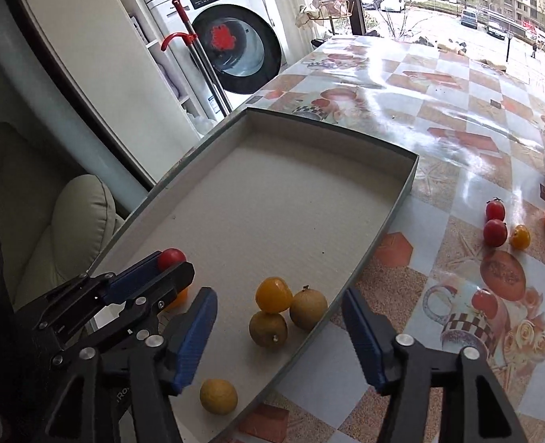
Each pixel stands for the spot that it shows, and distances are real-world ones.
Q: Compute the norm of the vector from point (226, 359) to point (170, 379).
A: 10.9 centimeters
Q: How far do you reckon point (436, 188) is from point (378, 99)?
A: 16.2 centimeters
Q: Of point (329, 169) and point (226, 359), which lies nearer to the camera?
A: point (226, 359)
Q: Camera-to-point (84, 246) range?
A: 44.2 centimeters
Q: Work out which of point (170, 379) and point (436, 188) is closer to the camera.
A: point (170, 379)
Q: Along the viewing direction, how far away is point (264, 168)?
A: 25.5 centimeters
Q: Tell me the distance from the viewpoint to point (378, 99).
A: 27.8 centimeters
